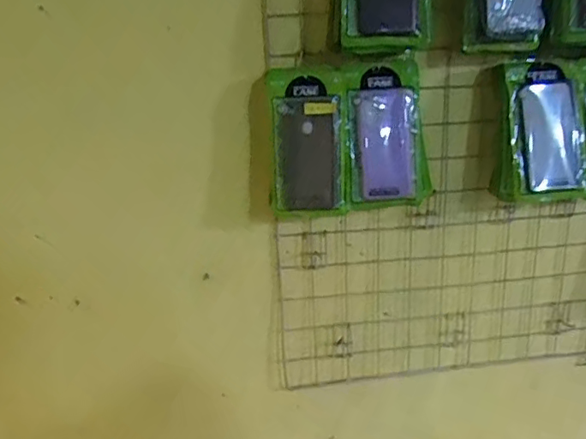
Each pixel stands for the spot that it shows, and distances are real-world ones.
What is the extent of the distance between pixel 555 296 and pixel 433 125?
1.340 ft

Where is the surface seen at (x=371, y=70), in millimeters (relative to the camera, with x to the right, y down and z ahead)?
(110, -209, 811)

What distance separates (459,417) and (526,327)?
0.701 feet

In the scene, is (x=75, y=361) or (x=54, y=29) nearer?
(x=54, y=29)

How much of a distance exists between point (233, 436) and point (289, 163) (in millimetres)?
535

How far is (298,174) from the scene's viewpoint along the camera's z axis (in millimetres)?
839

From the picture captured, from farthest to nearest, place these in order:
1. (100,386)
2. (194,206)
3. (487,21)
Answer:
(100,386) > (194,206) > (487,21)

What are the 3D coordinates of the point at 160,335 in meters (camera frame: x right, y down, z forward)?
(-0.223, 0.196, 0.974)

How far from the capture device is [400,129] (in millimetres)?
825

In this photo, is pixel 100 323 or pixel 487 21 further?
pixel 100 323

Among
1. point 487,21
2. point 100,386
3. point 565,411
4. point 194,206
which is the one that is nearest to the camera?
point 487,21

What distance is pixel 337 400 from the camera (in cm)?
104.5

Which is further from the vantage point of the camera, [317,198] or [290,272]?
[290,272]

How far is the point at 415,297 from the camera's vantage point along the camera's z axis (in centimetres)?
101.9

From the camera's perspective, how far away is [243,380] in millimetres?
1020

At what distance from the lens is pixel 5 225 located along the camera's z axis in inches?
34.79

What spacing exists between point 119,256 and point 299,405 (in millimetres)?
419

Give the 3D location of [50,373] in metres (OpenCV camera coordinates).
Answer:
(-0.407, 0.258, 0.968)

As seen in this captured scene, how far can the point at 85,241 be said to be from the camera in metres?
0.91

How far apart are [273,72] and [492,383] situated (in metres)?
0.70

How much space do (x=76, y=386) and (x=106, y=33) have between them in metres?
0.58

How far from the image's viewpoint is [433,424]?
109.0 centimetres

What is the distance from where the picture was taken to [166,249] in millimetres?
917
